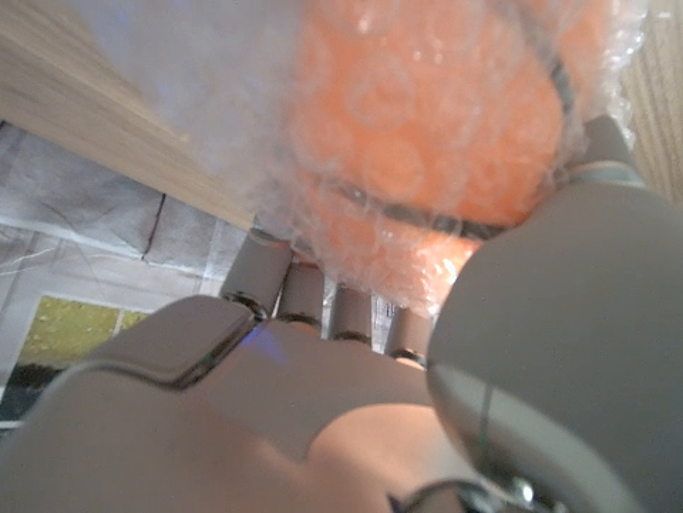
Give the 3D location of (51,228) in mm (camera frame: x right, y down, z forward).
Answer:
(-328, -28, 392)

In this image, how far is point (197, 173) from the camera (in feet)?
1.249

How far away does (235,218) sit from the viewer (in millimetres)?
483

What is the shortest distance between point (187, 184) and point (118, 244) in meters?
0.113

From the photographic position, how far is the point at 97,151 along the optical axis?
38.3 centimetres

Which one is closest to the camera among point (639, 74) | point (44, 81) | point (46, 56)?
point (639, 74)

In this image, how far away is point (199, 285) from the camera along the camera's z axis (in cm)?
46.7

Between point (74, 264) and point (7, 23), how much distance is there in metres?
0.236

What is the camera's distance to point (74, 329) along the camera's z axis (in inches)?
15.12

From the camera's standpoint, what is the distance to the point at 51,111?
330 millimetres

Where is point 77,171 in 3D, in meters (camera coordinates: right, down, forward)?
(-0.317, -0.094, 0.416)

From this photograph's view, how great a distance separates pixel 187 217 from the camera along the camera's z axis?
0.477m

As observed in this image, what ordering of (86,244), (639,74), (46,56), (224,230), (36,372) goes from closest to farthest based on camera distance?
1. (639,74)
2. (46,56)
3. (36,372)
4. (86,244)
5. (224,230)

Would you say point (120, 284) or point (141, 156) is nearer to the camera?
point (141, 156)

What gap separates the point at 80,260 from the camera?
1.314 ft

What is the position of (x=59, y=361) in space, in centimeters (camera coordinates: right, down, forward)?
(-30.6, 10.6, 37.0)

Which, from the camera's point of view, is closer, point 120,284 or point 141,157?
point 141,157

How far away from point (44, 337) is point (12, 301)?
45 mm

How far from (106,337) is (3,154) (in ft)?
0.683

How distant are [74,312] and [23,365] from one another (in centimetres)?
6.1

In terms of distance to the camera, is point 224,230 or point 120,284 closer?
point 120,284

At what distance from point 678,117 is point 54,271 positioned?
1.867 ft

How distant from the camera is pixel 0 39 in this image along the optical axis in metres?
0.256
